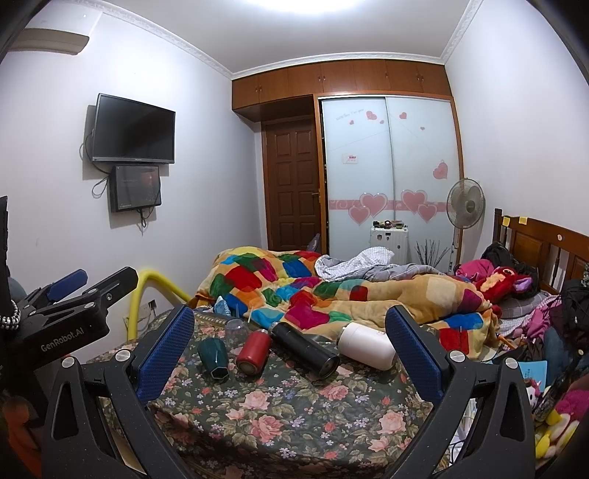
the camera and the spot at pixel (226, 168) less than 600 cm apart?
Yes.
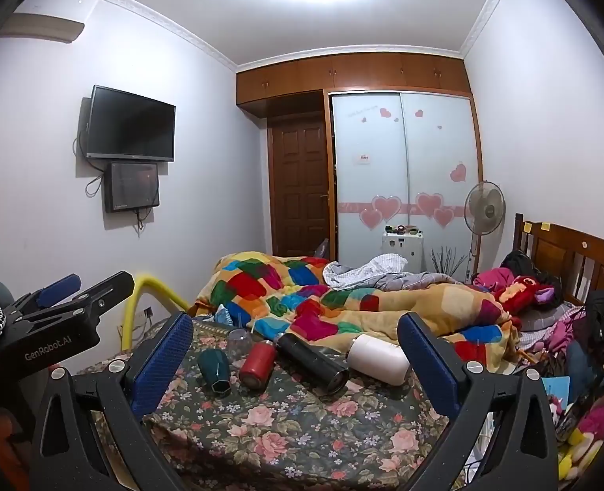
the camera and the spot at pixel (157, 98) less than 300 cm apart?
Yes.
